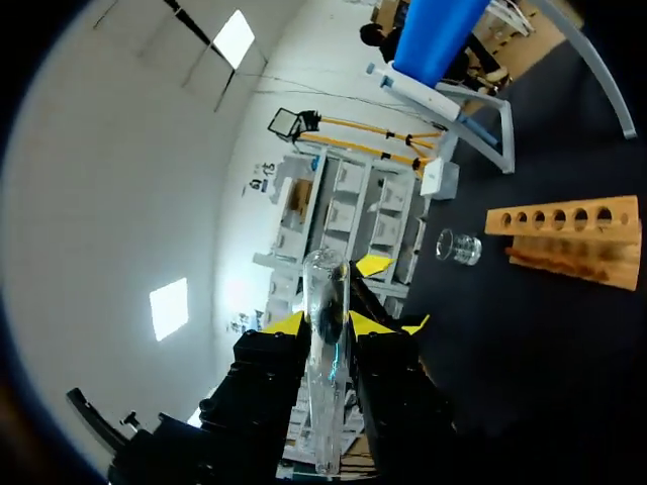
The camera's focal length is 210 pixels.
* **distance from camera to point <173, 198>:** 1.6 meters
* **viewer distance to point <299, 81>:** 2.3 meters
* **depth reading for point <215, 315>:** 2.7 meters
* **point <290, 92> depth:** 2.3 meters
* **point <161, 290> range from camera:** 1.6 meters
* **line length point <378, 126> to point <215, 315>:** 3.4 meters
* **depth reading for point <328, 100>:** 2.2 meters
* **depth reading for point <378, 126>:** 2.2 meters
